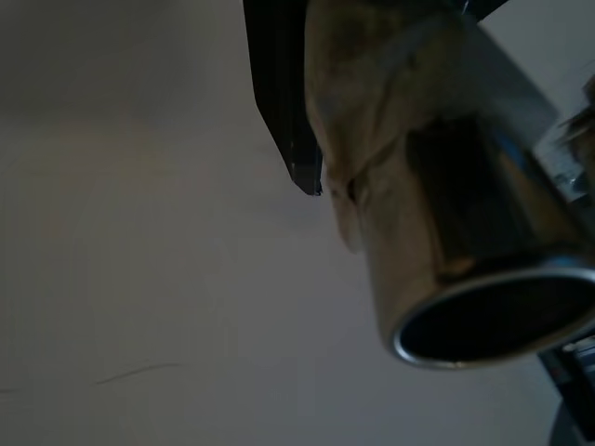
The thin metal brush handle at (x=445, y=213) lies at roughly 0.056 m from the camera.
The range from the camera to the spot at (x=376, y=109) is 0.066 m.
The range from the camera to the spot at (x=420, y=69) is 0.063 m.
